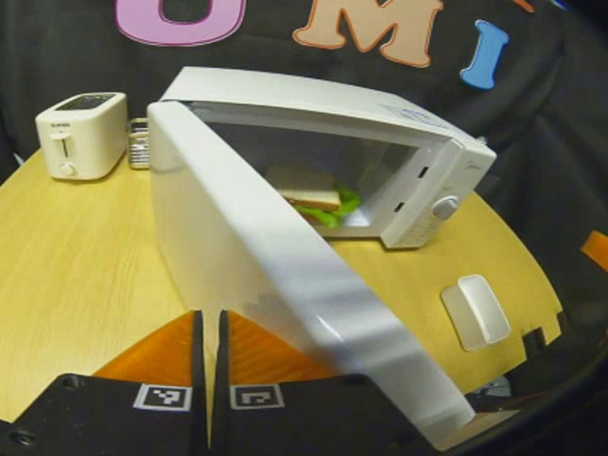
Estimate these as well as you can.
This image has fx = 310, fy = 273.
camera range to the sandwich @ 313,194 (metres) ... 0.392
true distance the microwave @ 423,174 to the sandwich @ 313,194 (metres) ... 0.147
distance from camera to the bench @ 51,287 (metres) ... 0.259
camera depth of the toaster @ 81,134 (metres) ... 0.356
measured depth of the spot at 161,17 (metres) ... 0.423
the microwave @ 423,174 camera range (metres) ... 0.364
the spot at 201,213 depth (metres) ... 0.169
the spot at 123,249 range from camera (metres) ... 0.346
